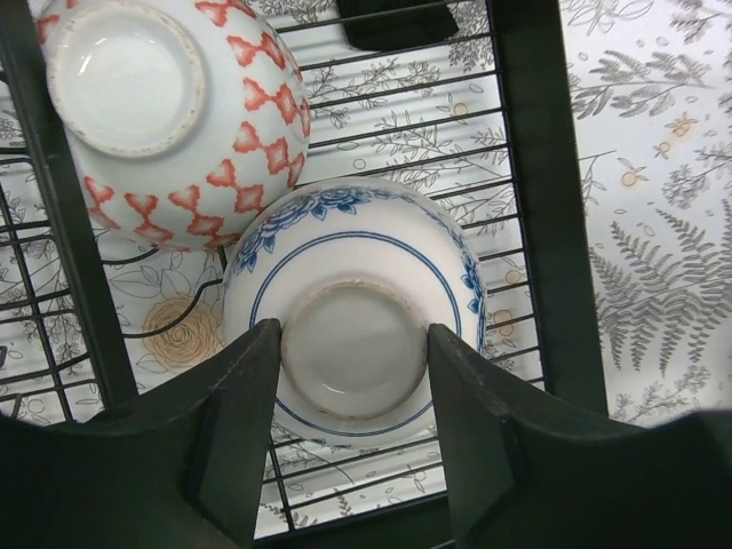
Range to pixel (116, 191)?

16.1 cm

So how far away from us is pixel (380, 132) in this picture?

22.6 cm

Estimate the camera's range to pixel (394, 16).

22.4 cm

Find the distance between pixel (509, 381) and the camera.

9.3 cm

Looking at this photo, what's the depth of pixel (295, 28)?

22.2 cm

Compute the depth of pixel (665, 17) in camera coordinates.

24.5 cm

